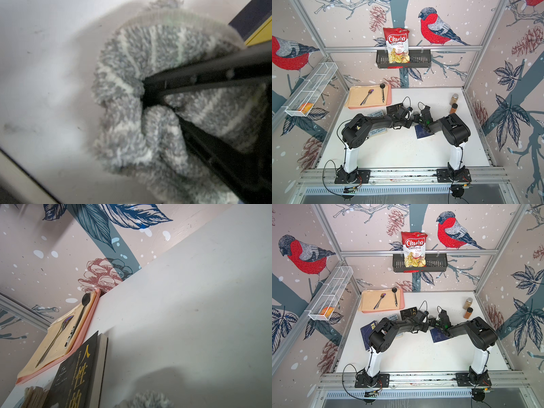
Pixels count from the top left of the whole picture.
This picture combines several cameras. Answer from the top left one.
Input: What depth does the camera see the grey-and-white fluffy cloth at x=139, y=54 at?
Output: 70mm
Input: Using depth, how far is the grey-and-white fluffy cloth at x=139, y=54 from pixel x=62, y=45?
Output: 58mm
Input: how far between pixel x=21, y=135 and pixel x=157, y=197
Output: 77mm
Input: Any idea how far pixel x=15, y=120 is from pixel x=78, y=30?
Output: 58mm
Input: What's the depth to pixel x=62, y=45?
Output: 106mm
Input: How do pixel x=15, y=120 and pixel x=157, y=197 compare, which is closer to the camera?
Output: pixel x=157, y=197
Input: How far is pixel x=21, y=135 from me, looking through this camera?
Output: 96mm
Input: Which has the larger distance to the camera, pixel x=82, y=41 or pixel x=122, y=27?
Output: pixel x=82, y=41
